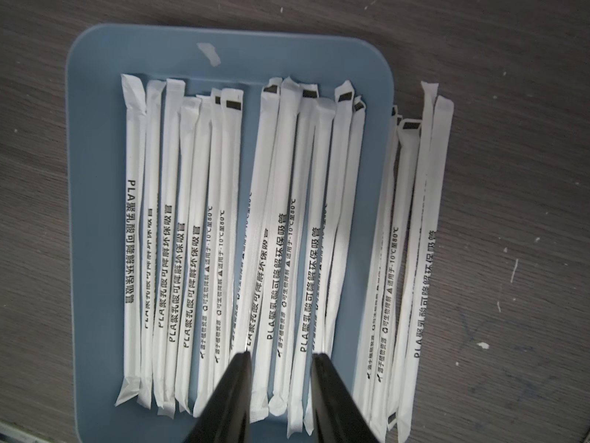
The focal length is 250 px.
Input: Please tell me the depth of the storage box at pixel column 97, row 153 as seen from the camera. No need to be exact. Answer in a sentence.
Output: The storage box at pixel column 97, row 153 sits about 15cm away.
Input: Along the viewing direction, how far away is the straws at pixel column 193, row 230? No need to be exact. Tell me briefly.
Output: About 18cm.
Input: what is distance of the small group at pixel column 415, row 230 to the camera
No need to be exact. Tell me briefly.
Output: 18cm or so.
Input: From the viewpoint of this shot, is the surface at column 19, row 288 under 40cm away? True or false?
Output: True.
